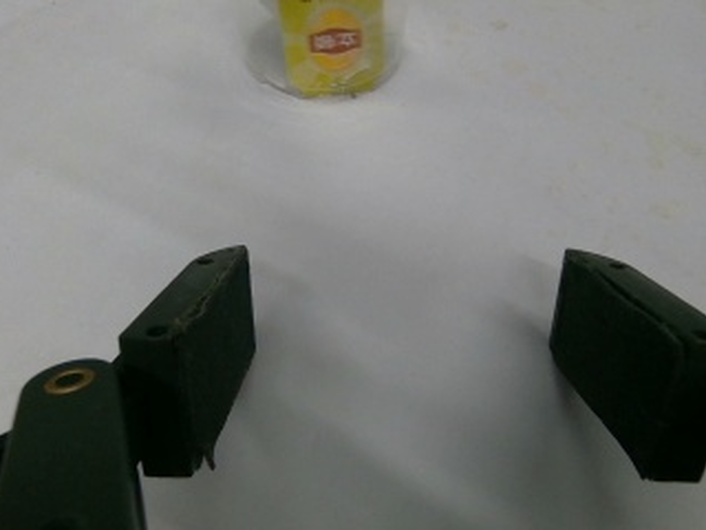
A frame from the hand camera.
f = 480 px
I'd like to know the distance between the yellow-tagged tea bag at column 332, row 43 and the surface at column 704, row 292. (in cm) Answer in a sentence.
The yellow-tagged tea bag at column 332, row 43 and the surface at column 704, row 292 sit about 11.3 cm from each other.

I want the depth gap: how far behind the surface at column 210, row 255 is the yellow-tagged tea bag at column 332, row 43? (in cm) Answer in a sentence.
The range offset of the yellow-tagged tea bag at column 332, row 43 beyond the surface at column 210, row 255 is 4.4 cm.

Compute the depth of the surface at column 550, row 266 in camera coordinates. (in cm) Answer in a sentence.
The distance between the camera and the surface at column 550, row 266 comes out to 11.3 cm.

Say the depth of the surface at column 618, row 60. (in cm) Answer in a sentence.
Measured from the camera, the surface at column 618, row 60 is 14.9 cm away.

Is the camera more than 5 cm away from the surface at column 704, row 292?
Yes.

